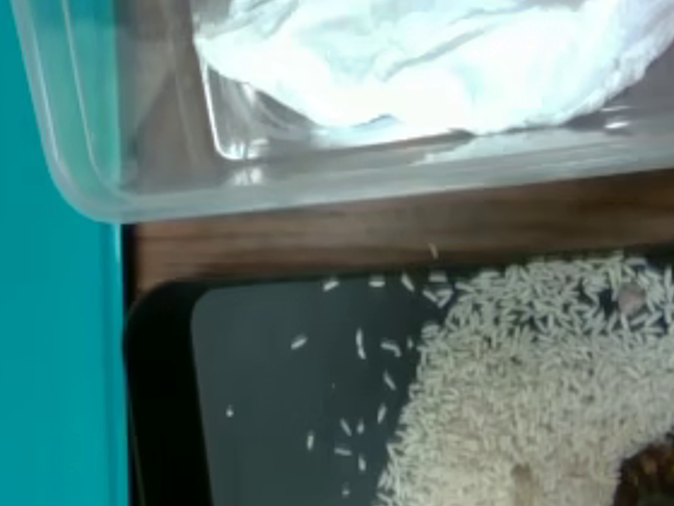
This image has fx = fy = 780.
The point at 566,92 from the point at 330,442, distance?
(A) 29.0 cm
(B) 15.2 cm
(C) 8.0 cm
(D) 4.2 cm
(B) 15.2 cm
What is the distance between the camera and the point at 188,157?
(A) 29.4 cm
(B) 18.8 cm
(A) 29.4 cm
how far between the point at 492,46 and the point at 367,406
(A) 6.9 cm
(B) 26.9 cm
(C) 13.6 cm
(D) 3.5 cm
(C) 13.6 cm
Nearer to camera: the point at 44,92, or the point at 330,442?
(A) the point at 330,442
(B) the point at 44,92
(B) the point at 44,92
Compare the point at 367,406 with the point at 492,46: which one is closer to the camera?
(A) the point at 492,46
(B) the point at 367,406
(A) the point at 492,46
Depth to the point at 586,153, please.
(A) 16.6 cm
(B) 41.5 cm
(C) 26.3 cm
(C) 26.3 cm
